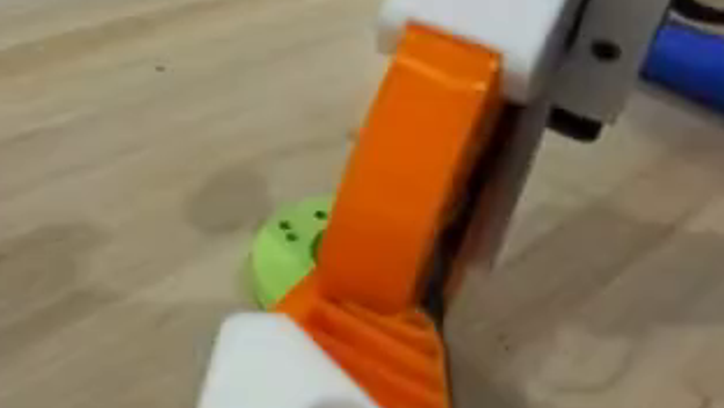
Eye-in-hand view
Out of the point at [708, 295] and the point at [117, 1], the one further from the camera is the point at [117, 1].
Behind the point at [616, 246], at a greater camera distance, sits the point at [216, 86], by 89 millimetres.
The estimated depth of the point at [704, 367] from the camera is 383 millimetres.
The depth of the point at [17, 22] is 573 millimetres.
The distance between the lens and the point at [553, 170] is 500 millimetres.
As the crow flies, the point at [704, 367] to the point at [553, 170] is 159 millimetres.
